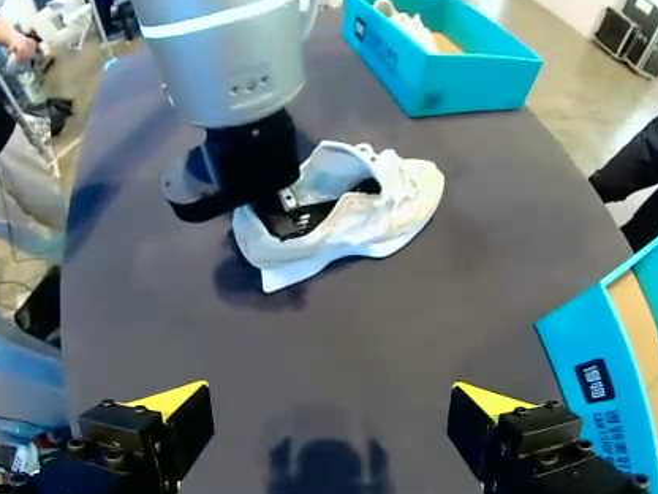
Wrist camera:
Subtracting the depth of the white shoe seen at [358, 203] from that of the table seen at [468, 307] gives 53 millimeters.
From the lens, point [98, 429] is about 60 millimeters away.
As far as I can tell, point [532, 43] is 2519 millimeters from the camera.
Measured from the camera, point [90, 140] is 550 millimeters away.
The z-distance from the camera to point [377, 344] is 374 millimeters.
From the viewpoint of this photo, point [264, 281] is 389 millimeters away.
The scene depth at point [181, 86] is 168 millimeters.
